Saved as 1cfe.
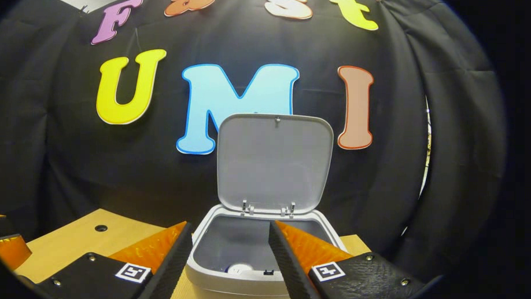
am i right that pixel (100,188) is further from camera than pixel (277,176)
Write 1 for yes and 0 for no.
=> 1
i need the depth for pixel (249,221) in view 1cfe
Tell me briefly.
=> 32.2 cm or so.
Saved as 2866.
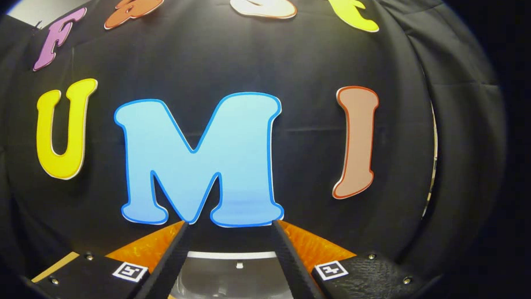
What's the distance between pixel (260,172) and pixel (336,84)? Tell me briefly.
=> That's roughly 27.9 cm.
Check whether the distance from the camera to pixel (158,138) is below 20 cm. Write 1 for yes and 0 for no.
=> 0
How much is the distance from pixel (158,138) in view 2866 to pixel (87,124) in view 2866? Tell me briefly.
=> I'd say 21.3 cm.
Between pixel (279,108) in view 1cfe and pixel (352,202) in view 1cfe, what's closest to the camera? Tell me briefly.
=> Pixel (279,108) in view 1cfe is nearer.
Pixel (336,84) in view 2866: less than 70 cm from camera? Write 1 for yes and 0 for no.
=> 1
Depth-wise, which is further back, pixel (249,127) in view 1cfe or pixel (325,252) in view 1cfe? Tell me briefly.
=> It would be pixel (249,127) in view 1cfe.
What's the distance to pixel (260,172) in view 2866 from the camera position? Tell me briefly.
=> About 33.3 cm.
